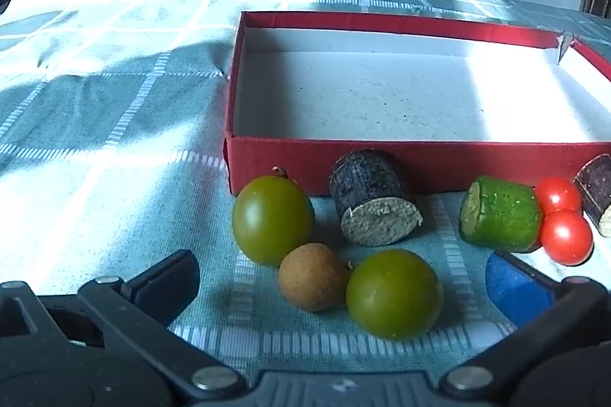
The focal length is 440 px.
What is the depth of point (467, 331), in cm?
15.1
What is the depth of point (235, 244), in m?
0.18
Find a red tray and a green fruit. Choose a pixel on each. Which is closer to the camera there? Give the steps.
Red tray: at (464, 100), depth ≈ 31.1 cm
Green fruit: at (392, 293), depth ≈ 13.5 cm
Comparison: 13.5 < 31.1
Closer: green fruit
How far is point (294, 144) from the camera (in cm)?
19.2
